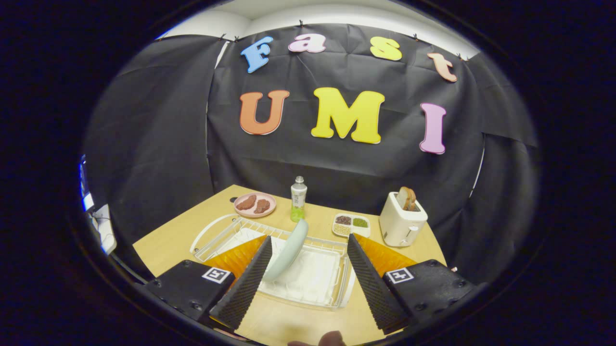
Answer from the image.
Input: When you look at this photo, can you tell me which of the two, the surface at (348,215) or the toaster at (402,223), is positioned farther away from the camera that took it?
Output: Between the toaster at (402,223) and the surface at (348,215), the one that lies farther from the camera is the surface at (348,215).
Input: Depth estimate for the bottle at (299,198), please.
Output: Along the camera's viewing axis, the bottle at (299,198) is 59.4 cm out.
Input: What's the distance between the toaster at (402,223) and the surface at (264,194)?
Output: The estimated distance from the surface at (264,194) to the toaster at (402,223) is 65.0 cm.
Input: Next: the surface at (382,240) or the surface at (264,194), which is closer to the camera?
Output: Out of the surface at (382,240) and the surface at (264,194), closest to the camera is the surface at (382,240).
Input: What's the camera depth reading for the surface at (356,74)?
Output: In camera coordinates, the surface at (356,74) has a depth of 60.2 cm.
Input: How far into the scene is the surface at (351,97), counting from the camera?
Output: The surface at (351,97) appears at a camera distance of 65.8 cm.
